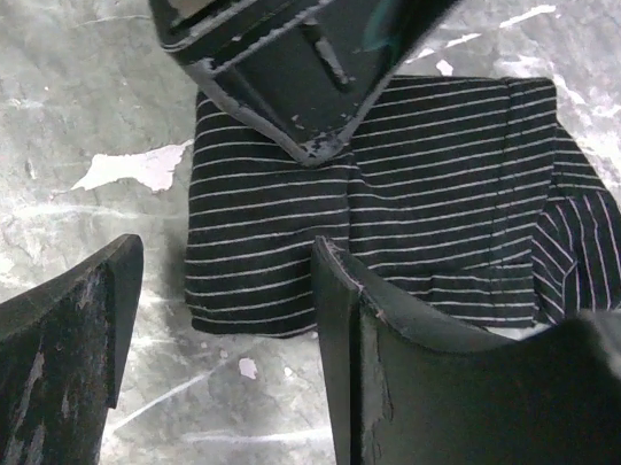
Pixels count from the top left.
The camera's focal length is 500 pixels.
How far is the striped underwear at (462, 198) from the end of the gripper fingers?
roughly 0.093 metres
